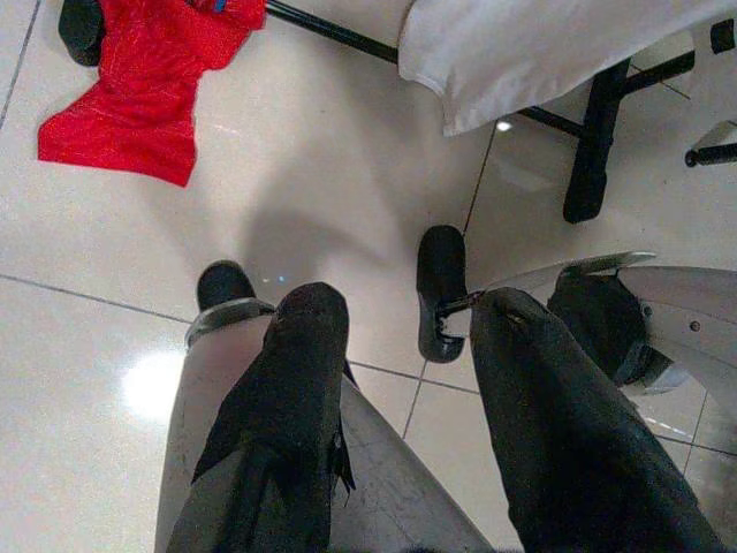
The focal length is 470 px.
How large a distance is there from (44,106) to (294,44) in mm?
278

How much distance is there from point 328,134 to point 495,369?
53.9 centimetres

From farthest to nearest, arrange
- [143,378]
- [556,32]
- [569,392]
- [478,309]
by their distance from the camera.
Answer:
[143,378] > [556,32] > [478,309] > [569,392]

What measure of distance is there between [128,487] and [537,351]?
25.66 inches

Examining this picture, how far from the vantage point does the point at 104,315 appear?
1.770ft

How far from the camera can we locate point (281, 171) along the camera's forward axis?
57.4 cm

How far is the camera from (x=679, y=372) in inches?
12.46

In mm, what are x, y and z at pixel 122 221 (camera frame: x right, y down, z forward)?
(-283, -62, 529)

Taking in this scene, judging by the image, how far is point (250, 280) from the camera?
58.4 centimetres

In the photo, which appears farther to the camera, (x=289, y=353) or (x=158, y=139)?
(x=158, y=139)

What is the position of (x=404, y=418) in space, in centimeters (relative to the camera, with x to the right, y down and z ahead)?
(4.7, 20.4, 66.9)

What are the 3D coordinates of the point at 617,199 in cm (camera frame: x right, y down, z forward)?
(39.1, -12.1, 73.9)

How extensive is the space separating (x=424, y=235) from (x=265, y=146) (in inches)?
9.30

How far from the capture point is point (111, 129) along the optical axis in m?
0.508

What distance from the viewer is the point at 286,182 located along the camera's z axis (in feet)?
1.892

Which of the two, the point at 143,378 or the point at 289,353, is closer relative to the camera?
the point at 289,353

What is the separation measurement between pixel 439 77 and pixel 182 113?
317mm

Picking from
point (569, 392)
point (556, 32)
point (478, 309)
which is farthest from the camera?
point (556, 32)

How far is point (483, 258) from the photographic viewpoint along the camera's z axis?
2.245 ft

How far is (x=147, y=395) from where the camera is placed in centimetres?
57.1

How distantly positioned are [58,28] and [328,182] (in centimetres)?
32.4

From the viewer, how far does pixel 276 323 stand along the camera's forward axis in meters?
0.087

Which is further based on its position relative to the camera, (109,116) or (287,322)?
(109,116)
